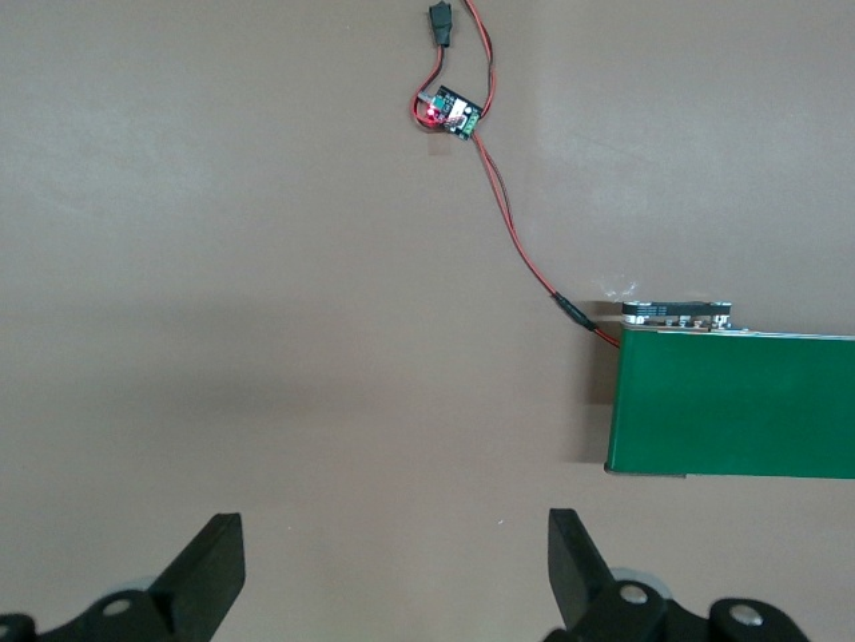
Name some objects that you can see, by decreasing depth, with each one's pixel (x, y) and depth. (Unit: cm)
small circuit board: [458, 115], 51.7 cm
green battery pack: [724, 401], 51.6 cm
small circuit board: [677, 314], 51.4 cm

